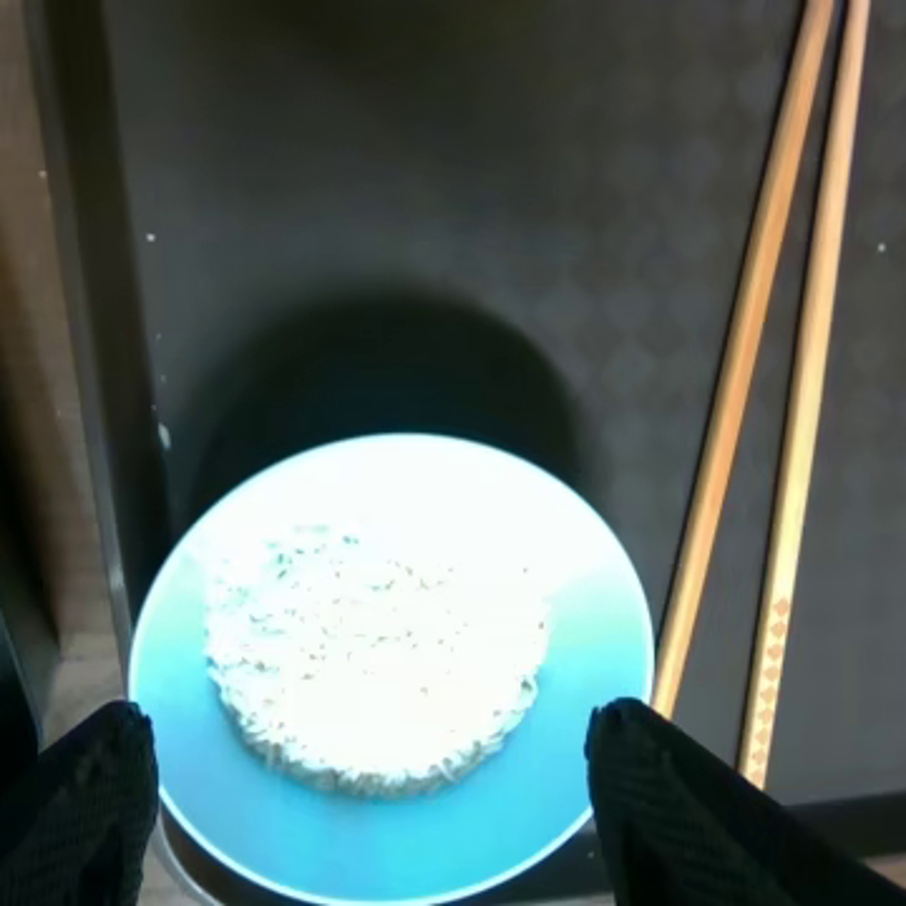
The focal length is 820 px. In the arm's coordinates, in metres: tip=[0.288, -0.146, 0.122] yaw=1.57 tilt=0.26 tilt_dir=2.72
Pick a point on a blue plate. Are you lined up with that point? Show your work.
Blue plate: at (328, 846)
Where the gripper would land: (312, 490)
Offset right in the image ≈ 0.003 m
Offset up in the image ≈ -0.094 m
Image right, in the arm's axes = (cos(yaw), sin(yaw)) = (cos(1.57), sin(1.57)) = (0.001, 1.000)
Image up, in the arm's axes = (-sin(yaw), cos(yaw)) = (-1.000, 0.001)
Move = offset right × image right + offset up × image up = 0.003 × (0.001, 1.000) + (-0.094) × (-1.000, 0.001) = (0.094, 0.003) m
Goal = tip + move = (0.288, -0.146) + (0.094, 0.003) = (0.382, -0.143) m
Distance to move = √(0.094² + 0.003²) = 0.094 m
Lined up (within 0.02 m)? 0.094 ≥ 0.02, so no
